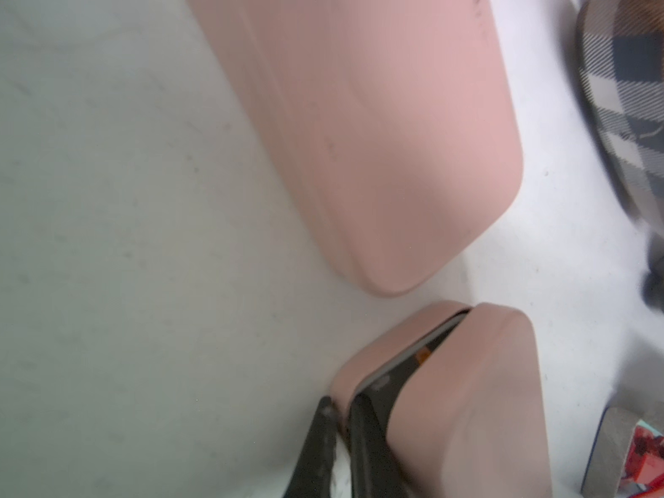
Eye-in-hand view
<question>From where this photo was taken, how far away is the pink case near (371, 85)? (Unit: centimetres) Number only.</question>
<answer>7.0</answer>
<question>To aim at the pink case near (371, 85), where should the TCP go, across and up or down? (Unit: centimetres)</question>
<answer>0.6 to the right; 9.0 up</answer>
